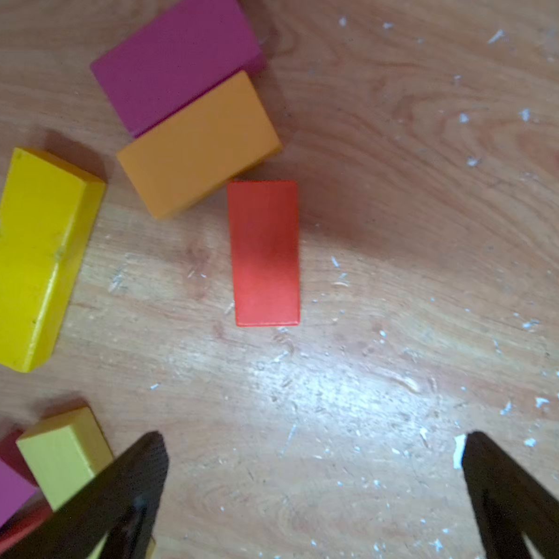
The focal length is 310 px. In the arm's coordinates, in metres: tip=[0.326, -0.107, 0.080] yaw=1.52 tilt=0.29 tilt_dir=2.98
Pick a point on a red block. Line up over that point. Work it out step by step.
Red block: at (264, 253)
Spot straight below the gripper: (308, 355)
Gap right in the picture: about -0.018 m
Gap up in the picture: about 0.050 m
Picture right, in the arm's axes = (cos(yaw), sin(yaw)) = (cos(1.52), sin(1.52)) = (0.051, 0.999)
Picture up, in the arm's axes = (-sin(yaw), cos(yaw)) = (-0.999, 0.051)
Move = gap right * picture right + gap up * picture up = -0.018 * (0.051, 0.999) + 0.050 * (-0.999, 0.051) = (-0.051, -0.015) m
Goal = tip + move = (0.326, -0.107) + (-0.051, -0.015) = (0.275, -0.122) m
Length of the move = sqrt((-0.051)^2 + (-0.015)^2) = 0.053 m
Lined up already (within 0.02 m)? 0.053 >= 0.02, so no
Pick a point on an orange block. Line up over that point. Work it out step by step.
Orange block: at (198, 144)
Spot straight below the gripper: (308, 355)
Gap right in the picture: about -0.043 m
Gap up in the picture: about 0.090 m
Picture right, in the arm's axes = (cos(yaw), sin(yaw)) = (cos(1.52), sin(1.52)) = (0.051, 0.999)
Picture up, in the arm's axes = (-sin(yaw), cos(yaw)) = (-0.999, 0.051)
Move = gap right * picture right + gap up * picture up = -0.043 * (0.051, 0.999) + 0.090 * (-0.999, 0.051) = (-0.092, -0.038) m
Goal = tip + move = (0.326, -0.107) + (-0.092, -0.038) = (0.234, -0.145) m
Length of the move = sqrt((-0.092)^2 + (-0.038)^2) = 0.100 m
Lined up already (within 0.02 m)? 0.100 >= 0.02, so no
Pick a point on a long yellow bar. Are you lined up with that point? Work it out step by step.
Long yellow bar: at (31, 260)
Spot straight below the gripper: (308, 355)
Gap right in the picture: about -0.118 m
Gap up in the picture: about 0.047 m
Picture right, in the arm's axes = (cos(yaw), sin(yaw)) = (cos(1.52), sin(1.52)) = (0.051, 0.999)
Picture up, in the arm's axes = (-sin(yaw), cos(yaw)) = (-0.999, 0.051)
Move = gap right * picture right + gap up * picture up = -0.118 * (0.051, 0.999) + 0.047 * (-0.999, 0.051) = (-0.053, -0.115) m
Goal = tip + move = (0.326, -0.107) + (-0.053, -0.115) = (0.273, -0.222) m
Length of the move = sqrt((-0.053)^2 + (-0.115)^2) = 0.127 m
Lined up (within 0.02 m)? 0.127 >= 0.02, so no
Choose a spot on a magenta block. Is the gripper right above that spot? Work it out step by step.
Magenta block: at (175, 61)
Spot straight below the gripper: (308, 355)
Gap right in the picture: about -0.049 m
Gap up in the picture: about 0.118 m
Picture right, in the arm's axes = (cos(yaw), sin(yaw)) = (cos(1.52), sin(1.52)) = (0.051, 0.999)
Picture up, in the arm's axes = (-sin(yaw), cos(yaw)) = (-0.999, 0.051)
Move = gap right * picture right + gap up * picture up = -0.049 * (0.051, 0.999) + 0.118 * (-0.999, 0.051) = (-0.120, -0.043) m
Goal = tip + move = (0.326, -0.107) + (-0.120, -0.043) = (0.206, -0.150) m
Length of the move = sqrt((-0.120)^2 + (-0.043)^2) = 0.127 m
Lined up (within 0.02 m)? 0.127 >= 0.02, so no
